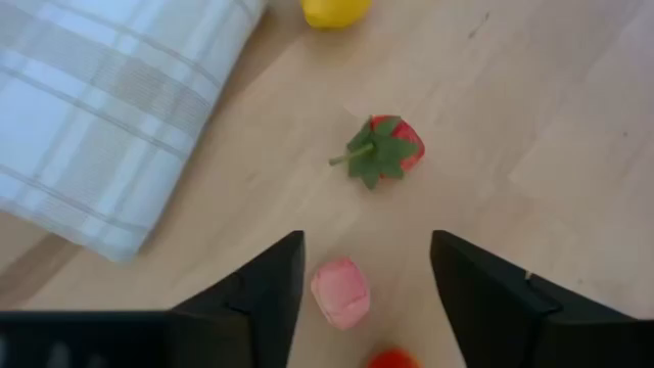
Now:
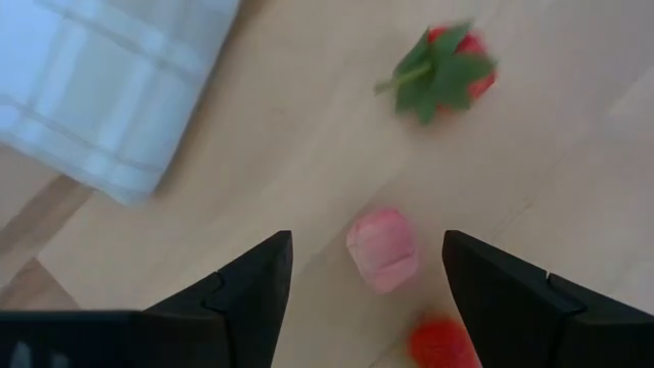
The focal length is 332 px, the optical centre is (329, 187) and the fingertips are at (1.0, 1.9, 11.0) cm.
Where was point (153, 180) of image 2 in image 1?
[141, 239]
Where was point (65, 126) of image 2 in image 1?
[67, 194]
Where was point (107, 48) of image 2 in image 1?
[108, 130]
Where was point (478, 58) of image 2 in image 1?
[408, 140]
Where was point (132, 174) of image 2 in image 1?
[123, 234]
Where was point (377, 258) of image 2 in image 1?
[337, 300]
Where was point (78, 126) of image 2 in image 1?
[78, 194]
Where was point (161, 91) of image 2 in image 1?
[153, 164]
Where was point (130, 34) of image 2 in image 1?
[128, 119]
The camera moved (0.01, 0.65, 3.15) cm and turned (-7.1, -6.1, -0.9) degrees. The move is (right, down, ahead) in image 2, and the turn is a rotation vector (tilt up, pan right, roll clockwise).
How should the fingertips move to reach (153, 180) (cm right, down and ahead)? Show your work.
Match in image 1: (141, 239)
Lens distortion: small
With the camera's turn undone = (141, 239) rotated by (7.1, 6.1, 0.9) degrees = (186, 193)
Disparity in x = 186 - 153 = 33 px
Pixels from centre = 186 - 329 = -143 px
Depth = (focal length * move right - pixels from centre * move ahead) / disparity = (332 * 0.01 - (-143) * 3.15) / 33 = (3.32 - (-450.45)) / 33 = 453.77 / 33 = 13.8 cm
Right of the camera = (x - centre x) * depth / focal length = (153 - 329) * 13.8 / 332 = -7.3 cm
Down from the camera = (y - centre y) * depth / focal length = (180 - 187) * 13.8 / 332 = -0.3 cm
From the fingertips = (right, down, depth) - fingertips = (-7.3, -0.3, 13.8) - (1.0, 1.9, 11.0) = (-8.3, -2.2, 2.8) cm
Between the fingers? no
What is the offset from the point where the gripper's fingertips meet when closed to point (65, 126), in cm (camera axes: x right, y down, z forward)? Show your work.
Match in image 1: (67, 194)
Lens distortion: small
With the camera's turn undone = (67, 194) rotated by (7.1, 6.1, 0.9) degrees = (119, 150)
Disparity in x = 119 - 65 = 54 px
Pixels from centre = 119 - 329 = -210 px
Depth = (focal length * move right - pixels from centre * move ahead) / disparity = (332 * 0.01 - (-210) * 3.15) / 54 = (3.32 - (-661.5)) / 54 = 664.82 / 54 = 12.3 cm
Right of the camera = (x - centre x) * depth / focal length = (65 - 329) * 12.3 / 332 = -9.8 cm
Down from the camera = (y - centre y) * depth / focal length = (126 - 187) * 12.3 / 332 = -2.3 cm
From the fingertips = (right, down, depth) - fingertips = (-9.8, -2.3, 12.3) - (1.0, 1.9, 11.0) = (-10.8, -4.2, 1.3) cm
Between the fingers? no
